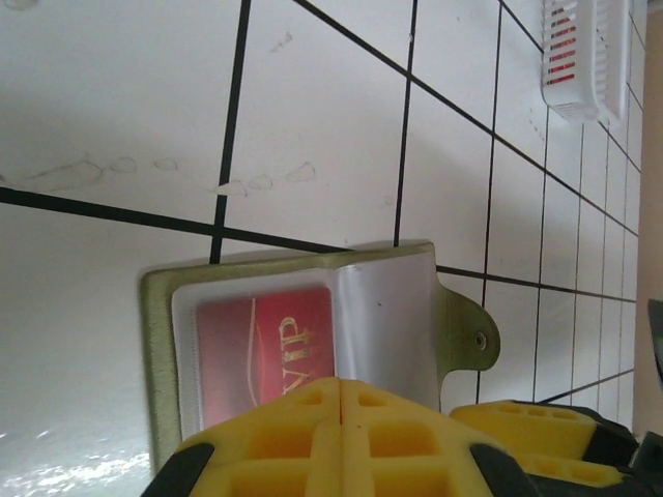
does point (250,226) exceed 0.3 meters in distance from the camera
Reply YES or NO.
NO
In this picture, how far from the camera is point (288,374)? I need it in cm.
15.5 centimeters
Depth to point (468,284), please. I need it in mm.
264 millimeters
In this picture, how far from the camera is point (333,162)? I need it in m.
0.180 meters
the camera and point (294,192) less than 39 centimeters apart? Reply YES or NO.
YES
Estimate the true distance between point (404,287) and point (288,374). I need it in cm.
8.0 centimeters
